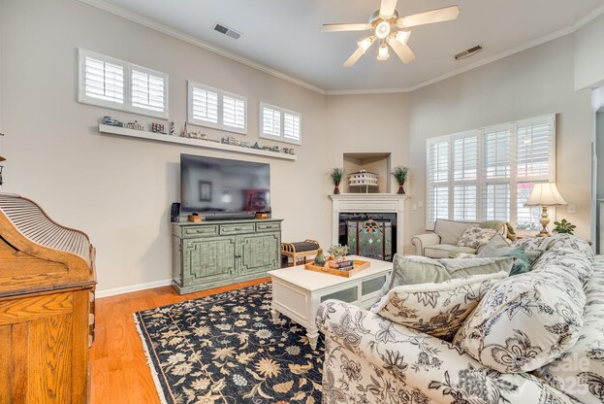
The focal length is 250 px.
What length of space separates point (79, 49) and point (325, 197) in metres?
4.36

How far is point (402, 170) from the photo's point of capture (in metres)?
5.30

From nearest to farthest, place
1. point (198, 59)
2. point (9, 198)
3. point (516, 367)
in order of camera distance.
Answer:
point (516, 367)
point (9, 198)
point (198, 59)

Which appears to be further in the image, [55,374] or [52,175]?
[52,175]

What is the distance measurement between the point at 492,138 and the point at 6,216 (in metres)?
5.49

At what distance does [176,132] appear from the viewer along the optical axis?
3.62 m

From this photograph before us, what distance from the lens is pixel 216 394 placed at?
4.96ft

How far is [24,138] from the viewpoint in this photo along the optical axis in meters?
2.63

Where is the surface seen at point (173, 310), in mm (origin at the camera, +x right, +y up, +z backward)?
(-1362, -1143, -2660)

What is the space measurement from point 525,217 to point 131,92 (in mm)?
5879

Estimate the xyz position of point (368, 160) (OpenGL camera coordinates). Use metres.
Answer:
(1.60, 0.99, -6.04)

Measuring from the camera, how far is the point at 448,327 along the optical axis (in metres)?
0.97

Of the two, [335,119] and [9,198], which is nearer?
[9,198]

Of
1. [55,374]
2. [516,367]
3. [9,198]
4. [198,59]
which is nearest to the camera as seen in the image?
[516,367]

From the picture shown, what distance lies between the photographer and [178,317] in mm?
2506

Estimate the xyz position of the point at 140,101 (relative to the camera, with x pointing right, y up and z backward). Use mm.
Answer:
(-2123, 1317, -3315)

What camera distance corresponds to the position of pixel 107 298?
2.98 m

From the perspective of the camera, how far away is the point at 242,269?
144 inches

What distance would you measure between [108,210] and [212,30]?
2.79 m

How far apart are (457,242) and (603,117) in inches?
174

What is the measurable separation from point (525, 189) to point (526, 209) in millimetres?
298

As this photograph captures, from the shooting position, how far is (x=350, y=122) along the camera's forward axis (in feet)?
18.3

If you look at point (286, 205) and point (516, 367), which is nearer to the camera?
point (516, 367)
